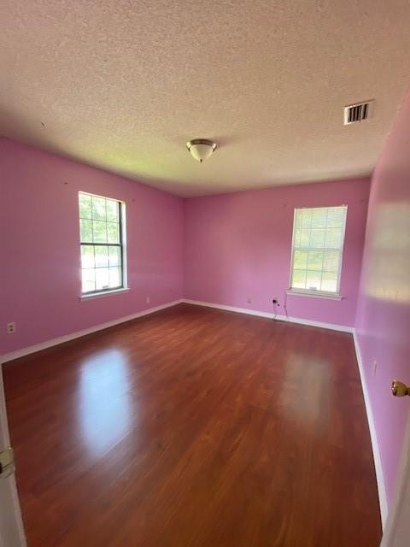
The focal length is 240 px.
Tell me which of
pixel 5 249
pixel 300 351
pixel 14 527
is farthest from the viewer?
pixel 300 351

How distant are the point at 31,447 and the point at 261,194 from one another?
15.1 feet

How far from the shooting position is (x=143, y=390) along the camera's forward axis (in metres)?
2.27

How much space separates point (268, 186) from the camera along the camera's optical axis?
4398 mm

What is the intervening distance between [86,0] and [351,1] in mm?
1214

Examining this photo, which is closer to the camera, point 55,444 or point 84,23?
point 84,23

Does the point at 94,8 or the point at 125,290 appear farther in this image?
the point at 125,290

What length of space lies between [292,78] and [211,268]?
3951mm

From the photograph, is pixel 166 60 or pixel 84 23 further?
pixel 166 60

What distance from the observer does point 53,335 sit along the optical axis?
124 inches

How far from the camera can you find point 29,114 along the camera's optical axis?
6.73ft

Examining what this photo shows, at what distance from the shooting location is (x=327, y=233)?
13.3 feet

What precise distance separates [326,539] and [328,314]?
3374 mm

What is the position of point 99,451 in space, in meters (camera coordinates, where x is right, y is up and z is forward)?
(-0.71, -1.20, 1.59)

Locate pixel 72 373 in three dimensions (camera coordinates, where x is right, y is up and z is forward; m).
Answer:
(-1.42, -1.07, 2.53)

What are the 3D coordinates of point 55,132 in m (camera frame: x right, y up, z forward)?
(-1.51, 1.42, 2.39)

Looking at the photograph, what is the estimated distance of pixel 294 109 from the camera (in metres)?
1.92

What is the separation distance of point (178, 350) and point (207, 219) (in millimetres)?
3090

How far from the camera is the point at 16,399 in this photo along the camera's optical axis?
2.06m

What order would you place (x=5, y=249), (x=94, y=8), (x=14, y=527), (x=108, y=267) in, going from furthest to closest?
1. (x=108, y=267)
2. (x=5, y=249)
3. (x=94, y=8)
4. (x=14, y=527)

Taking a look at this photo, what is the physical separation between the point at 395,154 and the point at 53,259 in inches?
149

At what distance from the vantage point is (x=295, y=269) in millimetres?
4371

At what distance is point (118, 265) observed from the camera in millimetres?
4141
